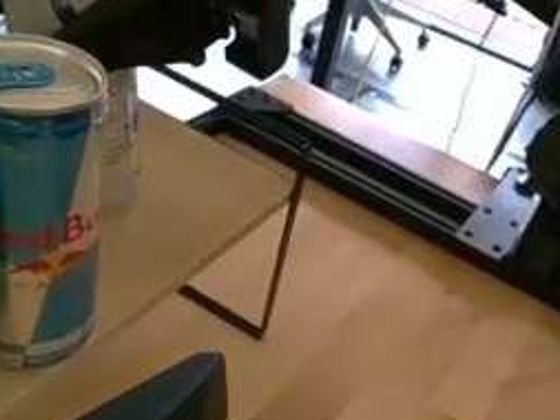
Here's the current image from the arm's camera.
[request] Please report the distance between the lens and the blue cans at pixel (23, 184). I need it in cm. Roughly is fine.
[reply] It's about 27 cm away.
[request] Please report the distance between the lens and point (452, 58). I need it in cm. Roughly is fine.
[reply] It's about 328 cm away.
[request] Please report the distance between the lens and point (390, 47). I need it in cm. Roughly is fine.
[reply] It's about 313 cm away.
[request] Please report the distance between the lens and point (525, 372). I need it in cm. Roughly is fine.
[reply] It's about 58 cm away.
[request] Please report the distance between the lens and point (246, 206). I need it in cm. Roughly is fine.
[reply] It's about 45 cm away.
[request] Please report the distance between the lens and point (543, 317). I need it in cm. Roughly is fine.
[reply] It's about 65 cm away.
